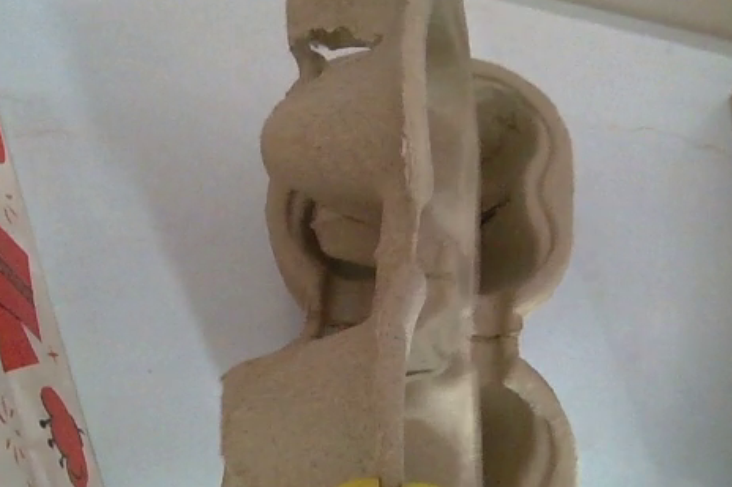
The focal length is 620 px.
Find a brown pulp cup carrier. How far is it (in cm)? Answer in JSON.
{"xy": [420, 163], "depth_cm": 10.8}
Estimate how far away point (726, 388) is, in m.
0.273
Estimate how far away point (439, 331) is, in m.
0.117
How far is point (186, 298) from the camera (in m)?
0.265
